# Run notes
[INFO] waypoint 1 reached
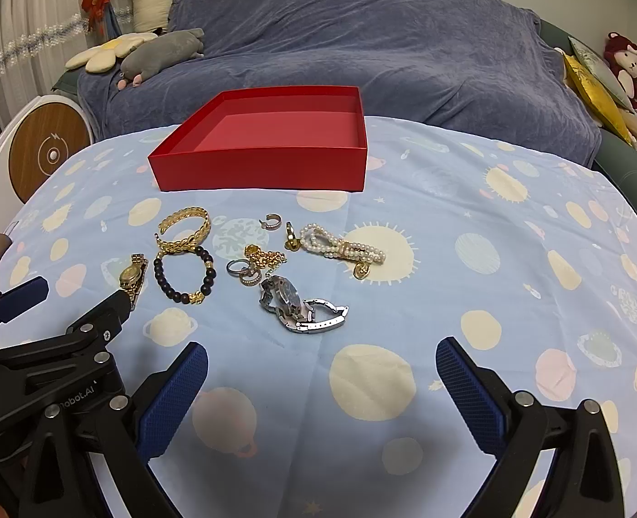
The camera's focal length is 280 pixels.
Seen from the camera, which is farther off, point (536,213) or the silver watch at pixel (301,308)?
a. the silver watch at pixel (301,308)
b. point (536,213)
b. point (536,213)

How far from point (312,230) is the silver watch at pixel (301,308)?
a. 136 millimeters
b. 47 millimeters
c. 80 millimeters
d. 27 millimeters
c. 80 millimeters

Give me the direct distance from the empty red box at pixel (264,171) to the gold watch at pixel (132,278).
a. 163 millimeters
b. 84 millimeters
a. 163 millimeters

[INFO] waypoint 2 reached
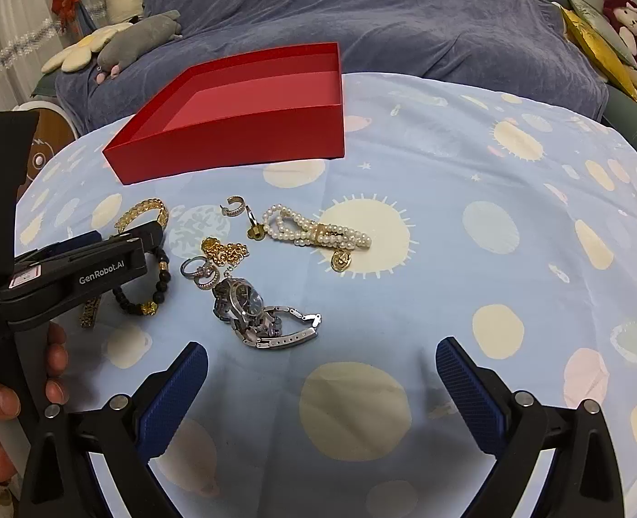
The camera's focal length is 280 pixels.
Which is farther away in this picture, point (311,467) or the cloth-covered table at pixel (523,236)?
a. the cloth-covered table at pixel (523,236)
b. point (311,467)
a. the cloth-covered table at pixel (523,236)

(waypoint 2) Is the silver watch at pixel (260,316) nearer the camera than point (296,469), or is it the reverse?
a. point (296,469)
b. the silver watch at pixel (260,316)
a. point (296,469)

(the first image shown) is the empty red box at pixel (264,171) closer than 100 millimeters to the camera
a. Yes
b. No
b. No

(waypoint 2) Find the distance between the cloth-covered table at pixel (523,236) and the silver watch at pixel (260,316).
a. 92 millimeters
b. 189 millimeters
b. 189 millimeters

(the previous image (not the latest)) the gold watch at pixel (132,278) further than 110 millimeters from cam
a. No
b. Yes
b. Yes

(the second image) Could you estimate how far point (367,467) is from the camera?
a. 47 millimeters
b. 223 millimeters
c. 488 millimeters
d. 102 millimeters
d. 102 millimeters

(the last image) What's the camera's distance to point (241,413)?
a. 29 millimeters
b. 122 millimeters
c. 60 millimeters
b. 122 millimeters

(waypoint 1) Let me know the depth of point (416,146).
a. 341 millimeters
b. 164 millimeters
a. 341 millimeters

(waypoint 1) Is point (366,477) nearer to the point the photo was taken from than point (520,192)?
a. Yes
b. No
a. Yes

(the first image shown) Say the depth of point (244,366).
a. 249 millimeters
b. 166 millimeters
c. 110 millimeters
b. 166 millimeters

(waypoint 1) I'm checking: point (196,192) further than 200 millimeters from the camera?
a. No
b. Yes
b. Yes

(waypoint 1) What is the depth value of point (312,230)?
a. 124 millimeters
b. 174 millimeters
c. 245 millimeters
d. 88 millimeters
c. 245 millimeters

